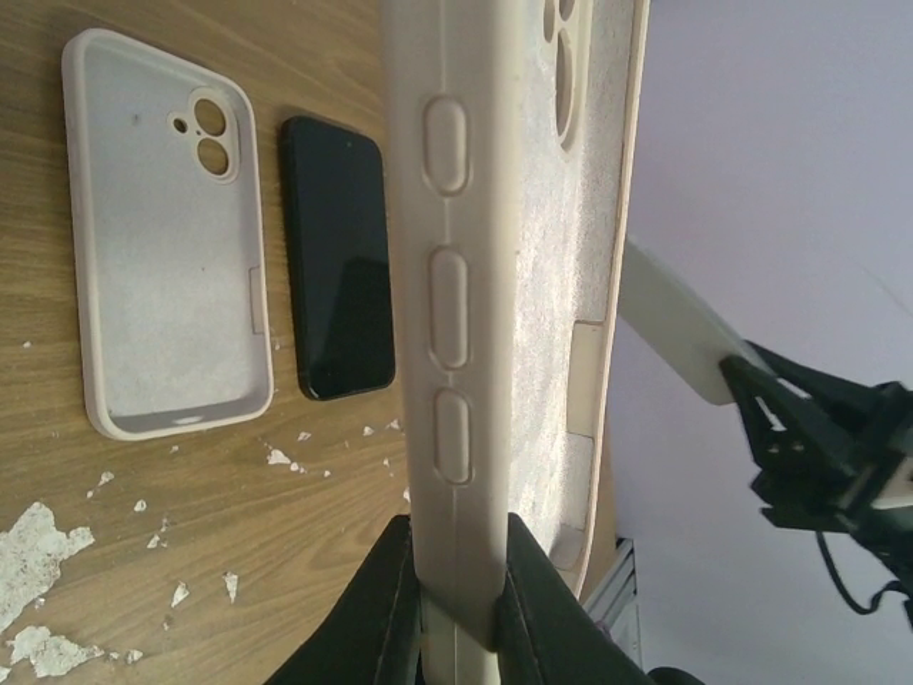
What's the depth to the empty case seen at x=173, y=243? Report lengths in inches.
I'd say 8.9 in.

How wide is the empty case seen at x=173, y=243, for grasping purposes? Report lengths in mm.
Probably around 80 mm.

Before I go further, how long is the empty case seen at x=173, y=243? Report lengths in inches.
My estimate is 6.0 in.

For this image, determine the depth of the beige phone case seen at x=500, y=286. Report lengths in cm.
Somewhere near 5.8 cm.

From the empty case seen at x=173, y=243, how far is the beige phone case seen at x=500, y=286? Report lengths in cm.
About 20.9 cm apart.

